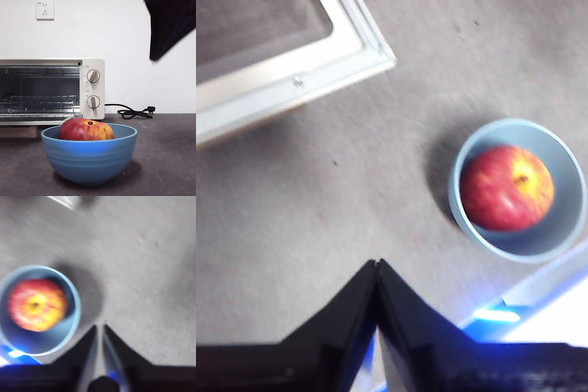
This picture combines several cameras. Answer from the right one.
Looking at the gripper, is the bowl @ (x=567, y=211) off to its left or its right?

Right.

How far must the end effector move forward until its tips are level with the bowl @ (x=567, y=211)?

Around 18.2 cm.

